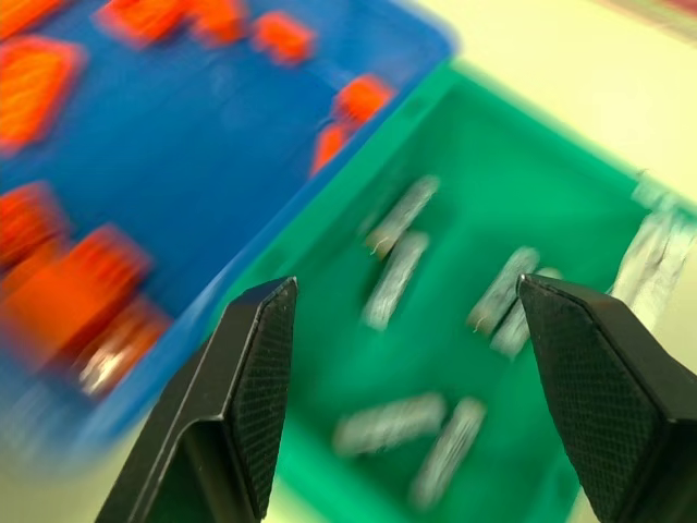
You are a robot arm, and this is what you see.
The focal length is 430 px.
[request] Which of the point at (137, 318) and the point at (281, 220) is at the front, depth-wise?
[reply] the point at (281, 220)
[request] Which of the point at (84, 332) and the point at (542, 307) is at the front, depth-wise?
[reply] the point at (542, 307)
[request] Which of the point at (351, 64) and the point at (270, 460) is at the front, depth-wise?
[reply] the point at (270, 460)
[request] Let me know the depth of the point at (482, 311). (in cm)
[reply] 21.4 centimeters
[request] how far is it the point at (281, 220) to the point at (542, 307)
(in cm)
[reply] 9.4 centimeters
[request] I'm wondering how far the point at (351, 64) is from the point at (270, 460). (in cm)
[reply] 23.4 centimeters
